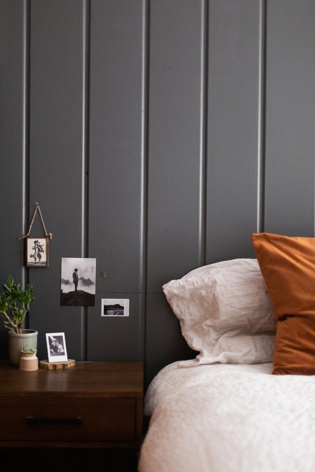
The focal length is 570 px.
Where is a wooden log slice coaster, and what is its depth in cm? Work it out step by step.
Pixel: (57, 364)
Endpoints: (39, 364), (75, 363)
Span in the image = sqrt((75 - 39)^2 + (364 - 363)^2) = 36 px
Real span: about 10.3 cm
Distance = focal length * real span / span in the image = 570 * 10.3 / 36 = 163.1 cm
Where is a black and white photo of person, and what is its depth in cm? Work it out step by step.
Pixel: (78, 282)
Endpoints: (77, 305), (78, 257)
Span in the image = sqrt((78 - 77)^2 + (305 - 257)^2) = 48 px
Real span: about 15.0 cm
Distance = focal length * real span / span in the image = 570 * 15.0 / 48 = 178.1 cm
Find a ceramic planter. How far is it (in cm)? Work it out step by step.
Pixel: (21, 343)
Endpoints: (9, 358), (33, 329)
Span in the image = sqrt((33 - 9)^2 + (358 - 329)^2) = 38 px
Real span: about 10.9 cm
Distance = focal length * real span / span in the image = 570 * 10.9 / 38 = 163.5 cm
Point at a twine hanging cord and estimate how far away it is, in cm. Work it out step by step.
Pixel: (31, 222)
Endpoints: (28, 237), (40, 208)
Span in the image = sqrt((40 - 28)^2 + (237 - 208)^2) = 31 px
Real span: about 9.7 cm
Distance = focal length * real span / span in the image = 570 * 9.7 / 31 = 178.4 cm
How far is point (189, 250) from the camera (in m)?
1.797
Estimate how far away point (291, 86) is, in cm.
181.2
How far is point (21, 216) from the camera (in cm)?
179.5
